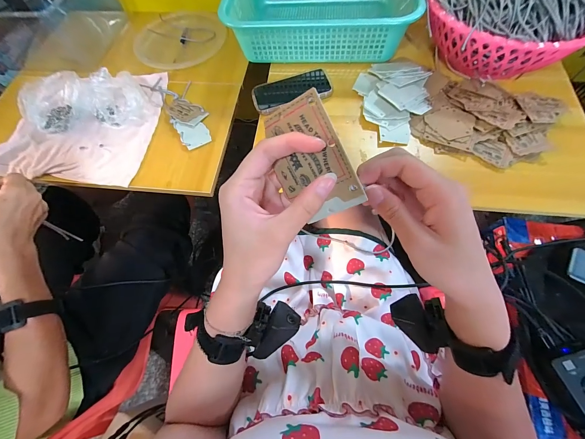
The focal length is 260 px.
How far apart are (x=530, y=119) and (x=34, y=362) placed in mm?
827

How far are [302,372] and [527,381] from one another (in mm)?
332

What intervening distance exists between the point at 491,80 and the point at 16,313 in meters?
0.862

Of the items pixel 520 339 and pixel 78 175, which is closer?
pixel 520 339

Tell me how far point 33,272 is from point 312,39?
0.618 m

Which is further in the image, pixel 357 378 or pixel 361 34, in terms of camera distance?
pixel 361 34

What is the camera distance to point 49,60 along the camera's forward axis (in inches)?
29.06

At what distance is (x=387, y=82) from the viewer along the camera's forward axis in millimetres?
512

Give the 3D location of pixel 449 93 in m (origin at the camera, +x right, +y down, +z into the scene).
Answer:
(0.306, -0.245, 0.512)

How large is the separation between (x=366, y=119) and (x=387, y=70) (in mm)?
114

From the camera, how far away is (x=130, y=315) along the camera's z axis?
20.82 inches

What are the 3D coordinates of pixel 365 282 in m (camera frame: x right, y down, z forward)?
(0.123, 0.107, 0.445)

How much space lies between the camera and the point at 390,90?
48.8 centimetres

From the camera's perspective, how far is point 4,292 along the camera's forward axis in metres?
0.352

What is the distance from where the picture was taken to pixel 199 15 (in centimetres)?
72.9

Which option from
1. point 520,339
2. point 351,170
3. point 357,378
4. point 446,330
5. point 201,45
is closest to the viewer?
point 351,170

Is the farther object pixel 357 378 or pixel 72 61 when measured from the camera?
pixel 72 61

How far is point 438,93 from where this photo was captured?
20.49 inches

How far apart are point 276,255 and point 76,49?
105.1 centimetres

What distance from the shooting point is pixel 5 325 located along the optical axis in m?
0.343

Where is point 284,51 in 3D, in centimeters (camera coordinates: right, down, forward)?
(-1.6, -35.4, 55.3)

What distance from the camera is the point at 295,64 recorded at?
0.586 metres

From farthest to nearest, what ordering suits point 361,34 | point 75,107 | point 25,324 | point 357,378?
point 75,107
point 361,34
point 25,324
point 357,378
